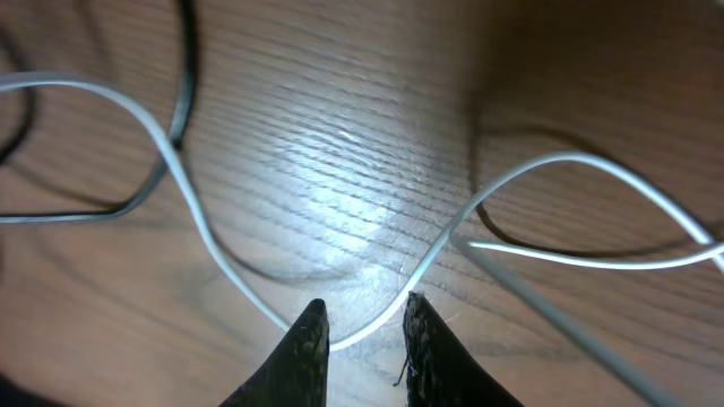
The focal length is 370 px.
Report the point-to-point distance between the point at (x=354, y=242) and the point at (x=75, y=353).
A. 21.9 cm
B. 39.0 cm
A.
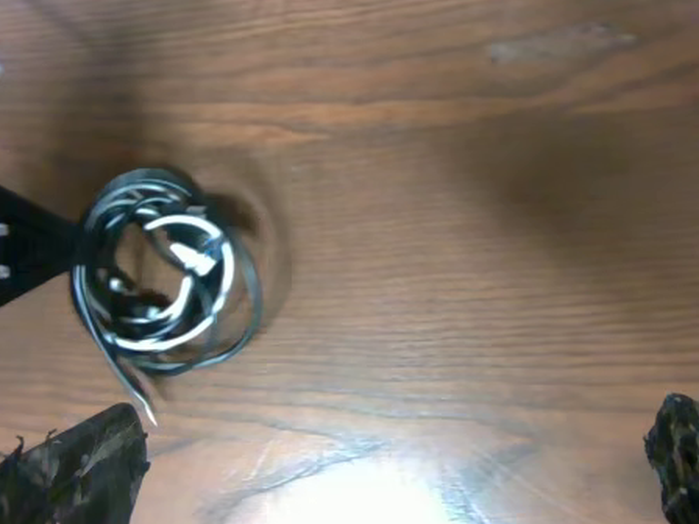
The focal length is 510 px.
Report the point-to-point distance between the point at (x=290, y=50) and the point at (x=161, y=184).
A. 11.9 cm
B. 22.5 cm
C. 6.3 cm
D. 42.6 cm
A.
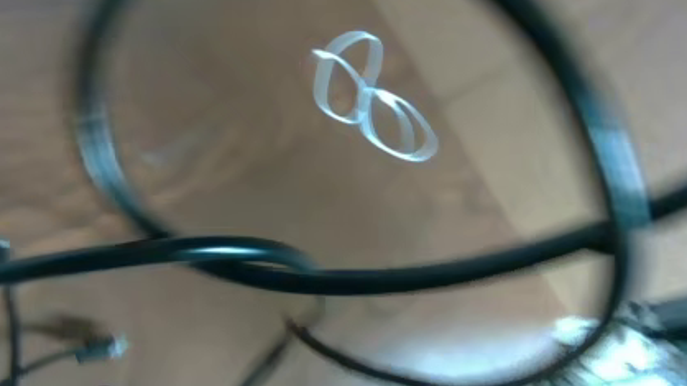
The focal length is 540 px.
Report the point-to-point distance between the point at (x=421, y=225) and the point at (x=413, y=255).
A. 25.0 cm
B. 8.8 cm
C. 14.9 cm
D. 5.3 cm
D.
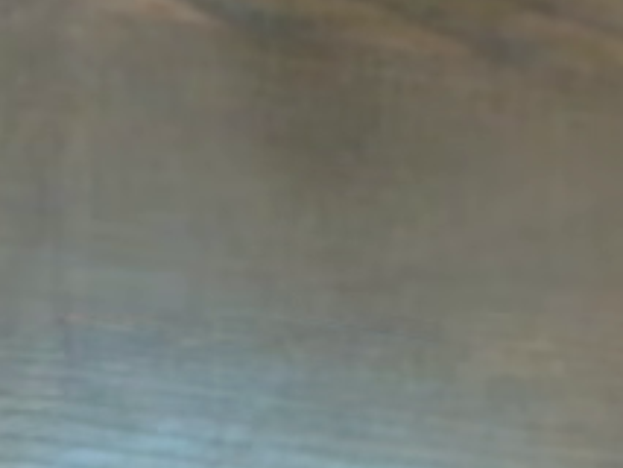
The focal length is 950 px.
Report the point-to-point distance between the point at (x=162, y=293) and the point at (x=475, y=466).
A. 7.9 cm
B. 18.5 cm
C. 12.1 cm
C.
